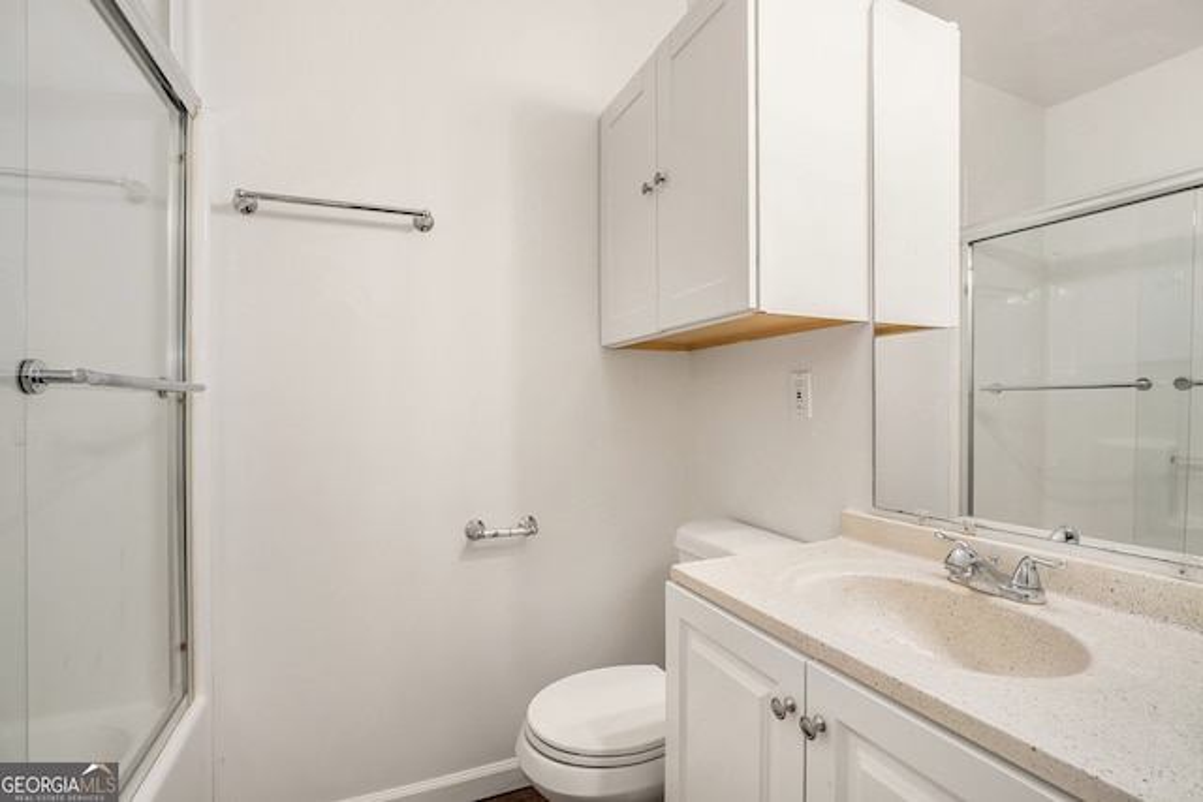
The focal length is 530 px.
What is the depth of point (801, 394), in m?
1.429
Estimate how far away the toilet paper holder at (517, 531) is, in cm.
159.8
